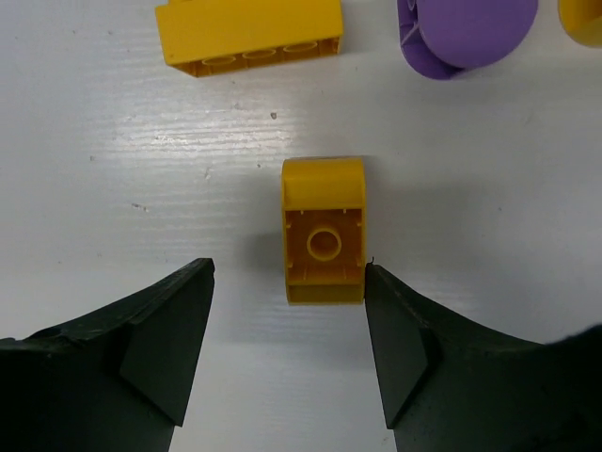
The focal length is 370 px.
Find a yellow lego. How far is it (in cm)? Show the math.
Position in the image: (210, 37)
Edges: (161, 38), (340, 38)
Span in pixels = 340 - 161 = 179 px
True span ≈ 6.3 cm
Distance = focal length * true span / span in pixels = 370 * 6.3 / 179 = 13.0 cm
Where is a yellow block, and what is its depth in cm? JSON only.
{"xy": [581, 18], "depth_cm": 14.0}
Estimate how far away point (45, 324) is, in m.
0.195
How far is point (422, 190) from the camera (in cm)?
16.7
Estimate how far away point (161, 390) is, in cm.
9.8
